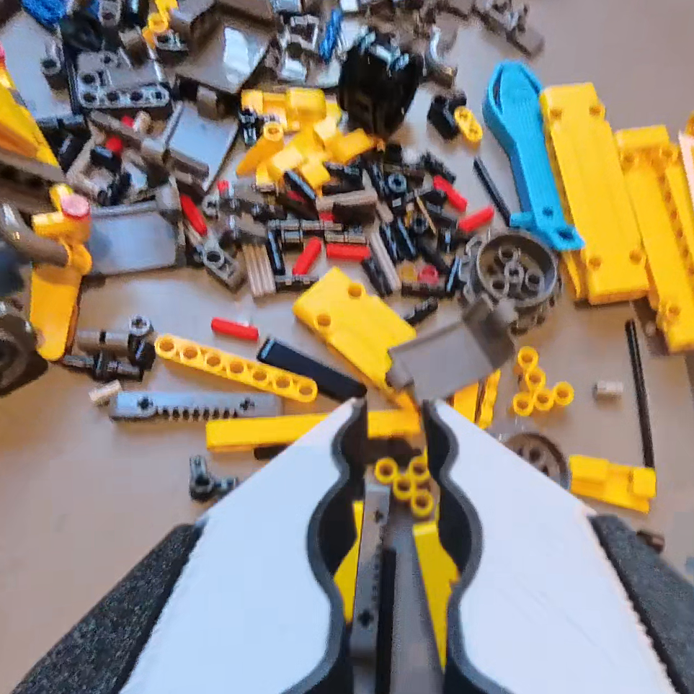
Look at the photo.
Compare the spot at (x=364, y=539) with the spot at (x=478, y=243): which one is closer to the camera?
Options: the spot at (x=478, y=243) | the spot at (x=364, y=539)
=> the spot at (x=364, y=539)
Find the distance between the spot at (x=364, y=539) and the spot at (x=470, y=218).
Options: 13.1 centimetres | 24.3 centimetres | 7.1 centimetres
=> 13.1 centimetres
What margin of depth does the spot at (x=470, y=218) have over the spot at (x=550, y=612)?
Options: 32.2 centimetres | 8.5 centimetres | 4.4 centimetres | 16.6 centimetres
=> 16.6 centimetres
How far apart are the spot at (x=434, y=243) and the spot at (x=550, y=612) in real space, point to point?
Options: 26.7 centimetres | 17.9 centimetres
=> 17.9 centimetres
